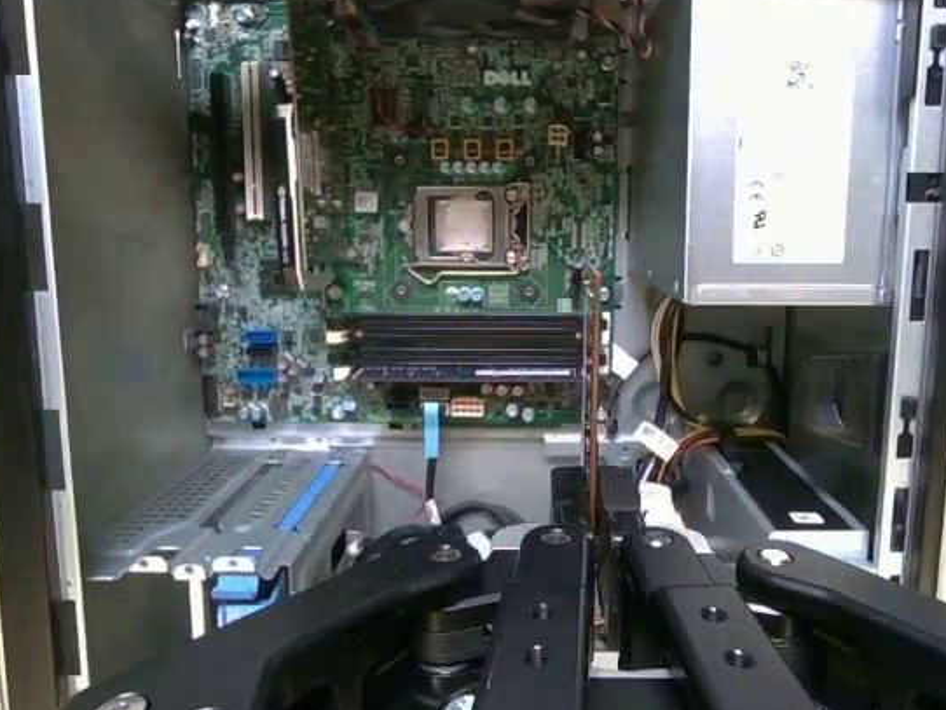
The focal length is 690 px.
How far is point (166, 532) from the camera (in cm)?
31.1
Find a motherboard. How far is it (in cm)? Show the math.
Location: (407, 197)
Endpoints: (194, 200), (618, 200)
Size in pixels = 618 - 194 = 424 px
Real size ≈ 24.5 cm
Depth = focal length * real size / size in pixels = 690 * 24.5 / 424 = 39.9 cm
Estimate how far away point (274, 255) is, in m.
0.402
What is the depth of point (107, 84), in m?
0.321
